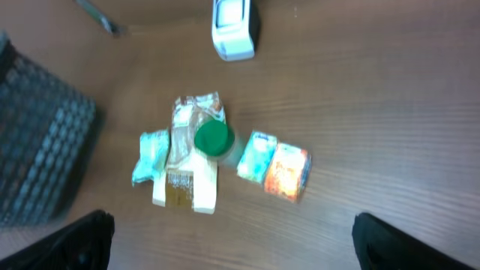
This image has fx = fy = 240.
Q1. How far are the tips of the gripper jaws from the teal packet seen at <252, 167>? Roughly is fine.
A1. roughly 307 millimetres

